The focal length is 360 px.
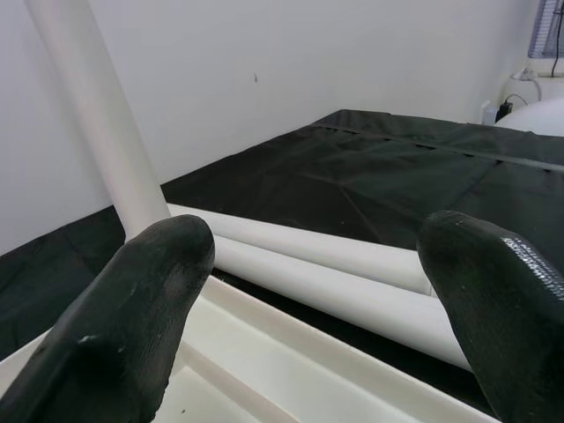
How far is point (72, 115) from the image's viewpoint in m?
0.374

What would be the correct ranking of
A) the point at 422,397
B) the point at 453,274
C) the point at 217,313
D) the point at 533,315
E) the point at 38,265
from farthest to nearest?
the point at 38,265 > the point at 217,313 > the point at 422,397 > the point at 453,274 > the point at 533,315

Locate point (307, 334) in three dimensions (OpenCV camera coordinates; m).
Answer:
(0.013, 0.079, 0.228)

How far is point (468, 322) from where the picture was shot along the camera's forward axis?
3.01 inches

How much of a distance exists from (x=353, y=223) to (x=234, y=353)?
0.649ft

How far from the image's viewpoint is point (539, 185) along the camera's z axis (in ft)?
1.412

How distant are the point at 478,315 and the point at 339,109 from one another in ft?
2.295

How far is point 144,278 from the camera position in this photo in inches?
2.63

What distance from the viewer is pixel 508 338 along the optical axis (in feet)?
0.213

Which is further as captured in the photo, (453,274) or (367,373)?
(367,373)

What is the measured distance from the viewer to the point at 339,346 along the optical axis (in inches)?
8.42

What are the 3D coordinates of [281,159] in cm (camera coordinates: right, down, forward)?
(-1.0, -8.2, 55.7)

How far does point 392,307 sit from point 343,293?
0.035 m

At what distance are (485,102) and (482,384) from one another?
1.157 m

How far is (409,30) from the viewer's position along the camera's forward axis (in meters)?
0.775

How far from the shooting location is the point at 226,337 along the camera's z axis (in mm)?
236

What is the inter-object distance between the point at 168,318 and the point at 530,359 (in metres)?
0.066

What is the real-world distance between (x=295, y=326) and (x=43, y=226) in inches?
13.01

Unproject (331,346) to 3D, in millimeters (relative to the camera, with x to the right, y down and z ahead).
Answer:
(27, 83, 218)

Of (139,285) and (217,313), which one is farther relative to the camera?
(217,313)

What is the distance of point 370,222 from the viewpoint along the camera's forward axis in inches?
14.71

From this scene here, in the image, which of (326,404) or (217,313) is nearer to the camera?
(326,404)

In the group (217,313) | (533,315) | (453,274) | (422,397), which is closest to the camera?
(533,315)
